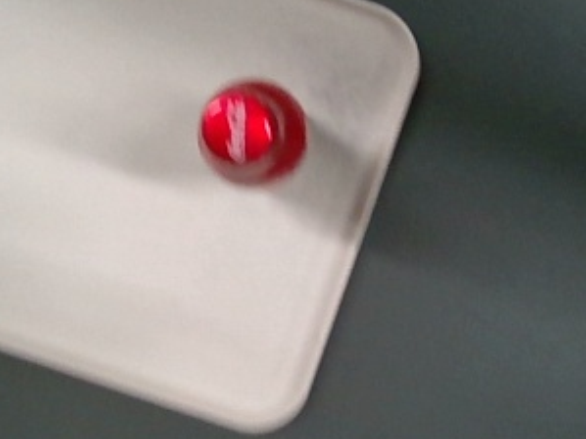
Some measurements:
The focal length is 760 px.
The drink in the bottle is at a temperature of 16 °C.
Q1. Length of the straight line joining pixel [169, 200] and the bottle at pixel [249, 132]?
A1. Around 17.8cm

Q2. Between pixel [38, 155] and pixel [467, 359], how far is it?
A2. Around 29.3cm

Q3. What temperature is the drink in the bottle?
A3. 16 °C

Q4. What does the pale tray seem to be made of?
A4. plastic

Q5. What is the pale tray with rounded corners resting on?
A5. a dark grey surface

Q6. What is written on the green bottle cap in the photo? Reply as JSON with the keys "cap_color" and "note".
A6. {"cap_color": "red", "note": "The cap is red, not green, and has white Coca-Cola style lettering."}

